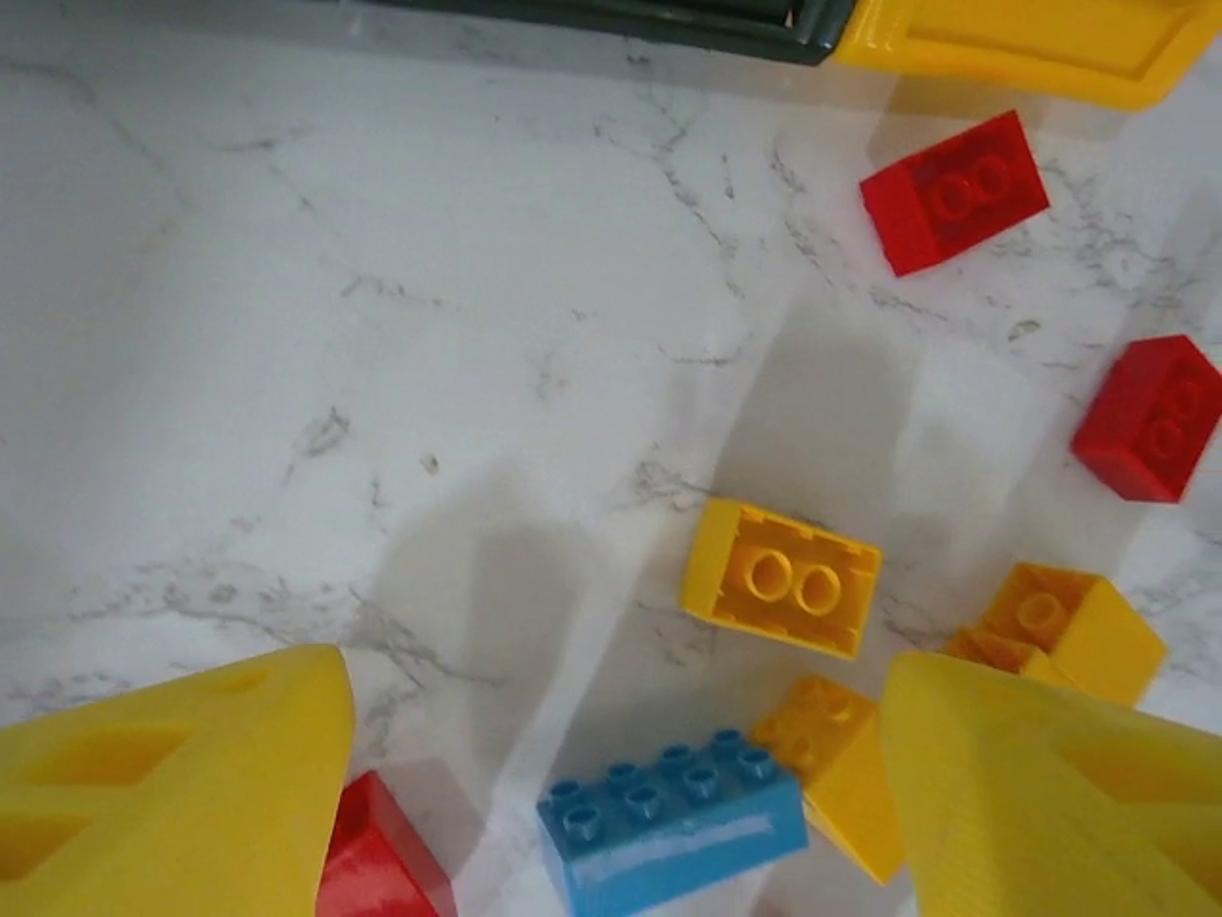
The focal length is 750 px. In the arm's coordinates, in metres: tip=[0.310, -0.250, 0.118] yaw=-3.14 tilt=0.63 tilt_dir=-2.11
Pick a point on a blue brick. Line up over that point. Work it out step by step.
Blue brick: pixel (673, 812)
Going straight down, the gripper lands at: (474, 573)
Error right in the image ≈ 0.045 m
Error up in the image ≈ -0.057 m
Image right, in the arm's axes = (cos(yaw), sin(yaw)) = (cos(-3.14), sin(-3.14)) = (-1.000, -0.002)
Image up, in the arm's axes = (-sin(yaw), cos(yaw)) = (0.002, -1.000)
Move = error right * image right + error up * image up = 0.045 * (-1.000, -0.002) + (-0.057) * (0.002, -1.000) = (-0.045, 0.057) m
Goal = tip + move = (0.310, -0.250) + (-0.045, 0.057) = (0.265, -0.193) m
Distance to move = sqrt((-0.045)^2 + 0.057^2) = 0.073 m
Lined up already (within 0.02 m)? 0.073 >= 0.02, so no
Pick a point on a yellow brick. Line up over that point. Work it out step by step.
Yellow brick: pixel (783, 579)
Going straight down, the gripper lands at: (474, 573)
Error right in the image ≈ 0.079 m
Error up in the image ≈ -0.002 m
Image right, in the arm's axes = (cos(yaw), sin(yaw)) = (cos(-3.14), sin(-3.14)) = (-1.000, -0.002)
Image up, in the arm's axes = (-sin(yaw), cos(yaw)) = (0.002, -1.000)
Move = error right * image right + error up * image up = 0.079 * (-1.000, -0.002) + (-0.002) * (0.002, -1.000) = (-0.079, 0.002) m
Goal = tip + move = (0.310, -0.250) + (-0.079, 0.002) = (0.231, -0.248) m
Distance to move = sqrt((-0.079)^2 + 0.002^2) = 0.079 m
Lined up already (within 0.02 m)? 0.079 >= 0.02, so no
